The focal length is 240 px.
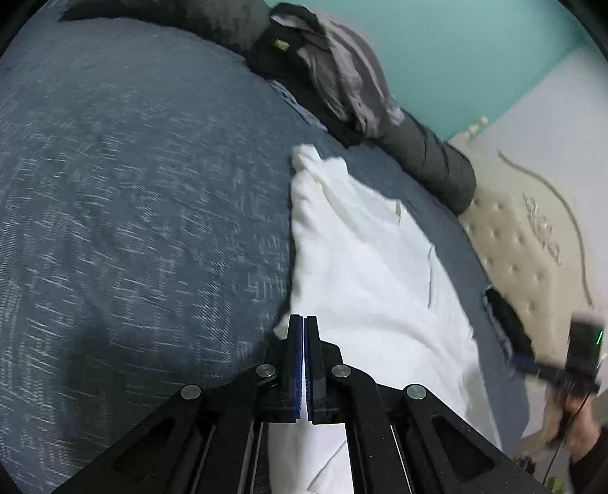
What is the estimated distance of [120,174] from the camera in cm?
12.4

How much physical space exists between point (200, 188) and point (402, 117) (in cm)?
68.3

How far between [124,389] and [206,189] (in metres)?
0.146

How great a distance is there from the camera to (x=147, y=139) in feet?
0.510

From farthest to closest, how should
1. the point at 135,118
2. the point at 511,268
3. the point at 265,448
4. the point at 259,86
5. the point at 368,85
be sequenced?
1. the point at 511,268
2. the point at 368,85
3. the point at 259,86
4. the point at 135,118
5. the point at 265,448

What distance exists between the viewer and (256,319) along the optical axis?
0.474ft

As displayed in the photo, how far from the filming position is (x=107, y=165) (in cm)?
11.9

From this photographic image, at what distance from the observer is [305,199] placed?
22.9 centimetres

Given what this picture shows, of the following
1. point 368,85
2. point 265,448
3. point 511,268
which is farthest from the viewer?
point 511,268

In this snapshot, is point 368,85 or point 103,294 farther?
point 368,85

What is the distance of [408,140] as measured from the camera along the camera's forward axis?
2.557 feet

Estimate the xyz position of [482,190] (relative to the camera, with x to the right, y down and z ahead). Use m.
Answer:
(0.906, -0.297, 0.974)

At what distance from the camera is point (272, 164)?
0.840ft

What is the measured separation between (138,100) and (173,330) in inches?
8.80

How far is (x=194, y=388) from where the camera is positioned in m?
0.064

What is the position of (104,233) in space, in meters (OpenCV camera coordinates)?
(-0.109, -0.009, 0.100)

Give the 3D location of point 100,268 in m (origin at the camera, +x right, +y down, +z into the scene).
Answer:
(-0.103, 0.009, 0.091)

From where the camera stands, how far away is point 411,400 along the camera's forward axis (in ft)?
0.199

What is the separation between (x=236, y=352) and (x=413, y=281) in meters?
0.285

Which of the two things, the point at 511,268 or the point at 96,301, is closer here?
the point at 96,301

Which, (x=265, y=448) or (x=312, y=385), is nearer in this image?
(x=312, y=385)

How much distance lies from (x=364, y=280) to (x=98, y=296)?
21.2 cm

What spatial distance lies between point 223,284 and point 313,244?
0.296 feet
